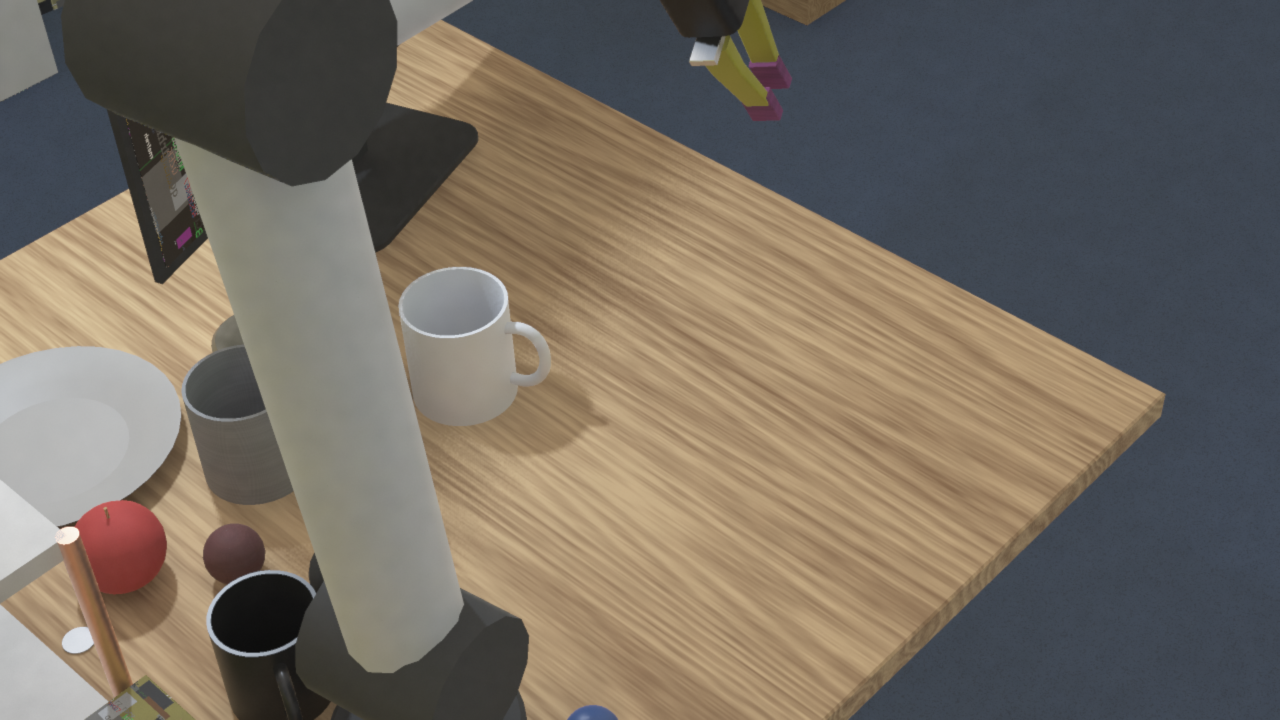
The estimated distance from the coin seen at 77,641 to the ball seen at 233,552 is fourteen centimetres.
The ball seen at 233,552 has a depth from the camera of one hundred forty-two centimetres.
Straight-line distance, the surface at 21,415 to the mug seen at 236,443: twenty-five centimetres.
